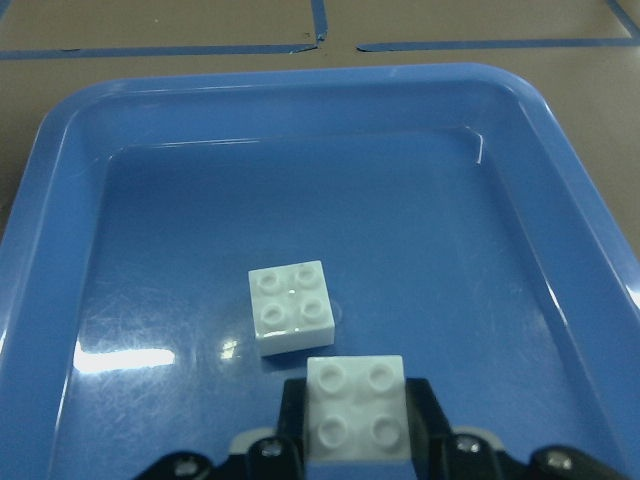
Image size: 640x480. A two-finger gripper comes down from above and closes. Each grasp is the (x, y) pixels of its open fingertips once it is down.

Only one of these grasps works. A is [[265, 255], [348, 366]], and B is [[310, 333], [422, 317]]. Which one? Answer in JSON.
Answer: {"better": "A", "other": "finger_hits_object"}

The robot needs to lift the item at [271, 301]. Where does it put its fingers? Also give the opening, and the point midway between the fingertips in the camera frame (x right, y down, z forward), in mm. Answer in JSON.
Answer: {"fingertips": [[228, 323], [351, 303]], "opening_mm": 54, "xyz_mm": [-14, 32, 204]}

